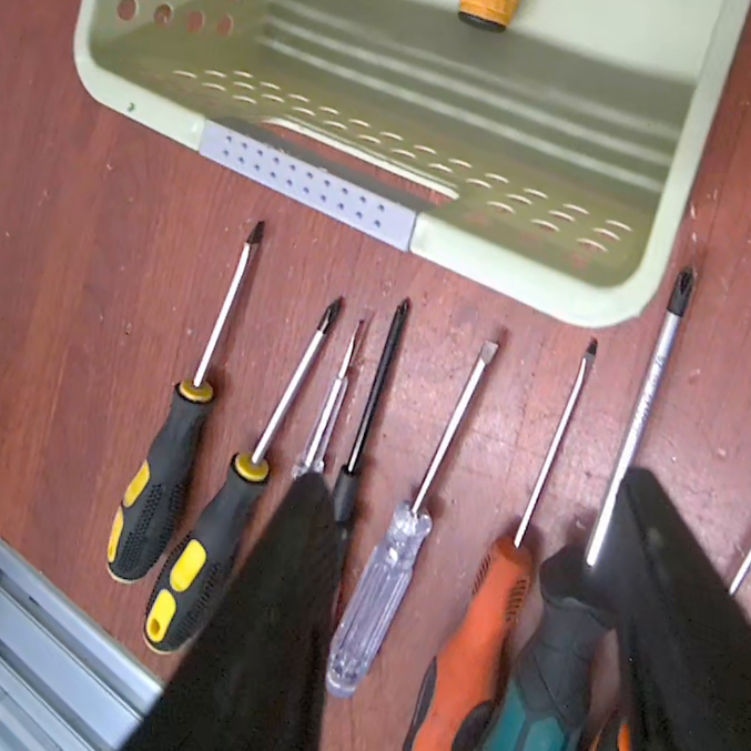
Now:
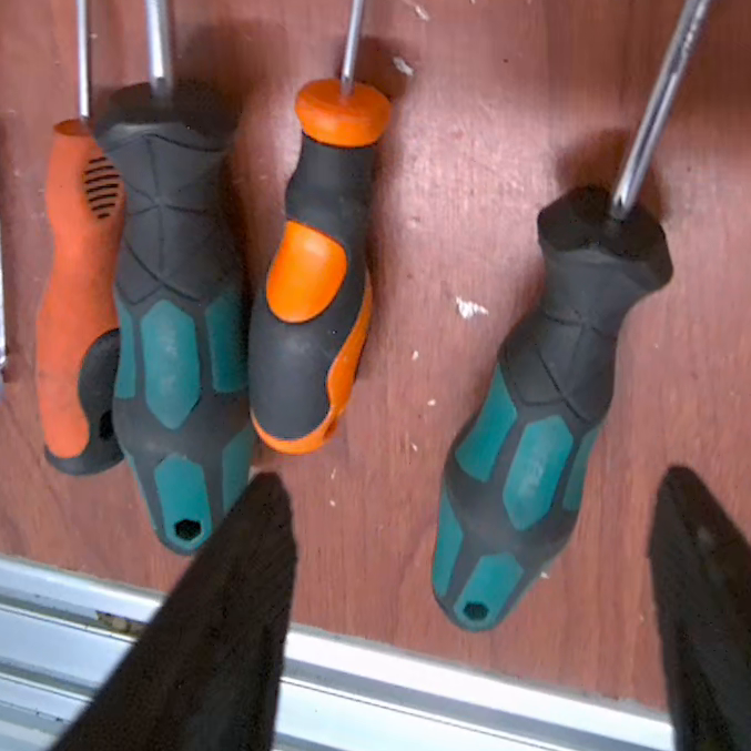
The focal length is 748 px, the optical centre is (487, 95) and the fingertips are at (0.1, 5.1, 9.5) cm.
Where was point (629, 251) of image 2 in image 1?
out of view
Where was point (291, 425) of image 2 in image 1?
out of view
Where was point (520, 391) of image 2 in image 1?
out of view
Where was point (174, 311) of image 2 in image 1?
[556, 727]
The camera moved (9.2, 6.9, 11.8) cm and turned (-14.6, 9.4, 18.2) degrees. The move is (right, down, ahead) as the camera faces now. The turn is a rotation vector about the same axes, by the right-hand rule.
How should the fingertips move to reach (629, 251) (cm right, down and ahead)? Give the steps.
Match in image 1: out of view, so can't triangulate
Depth ≈ 14.1 cm
Right of the camera ≈ 2.7 cm
Down from the camera ≈ 2.7 cm
Offset = (right, down, depth) - fingertips = (2.7, 2.7, 14.1) - (0.1, 5.1, 9.5) = (2.6, -2.4, 4.6) cm
Between the fingers? no
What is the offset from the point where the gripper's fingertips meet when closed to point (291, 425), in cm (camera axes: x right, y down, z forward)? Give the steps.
Match in image 1: out of view, so can't triangulate
Depth ≈ 16.6 cm
Right of the camera ≈ -4.4 cm
Down from the camera ≈ 6.8 cm
Offset = (right, down, depth) - fingertips = (-4.4, 6.8, 16.6) - (0.1, 5.1, 9.5) = (-4.5, 1.7, 7.1) cm
Between the fingers? no
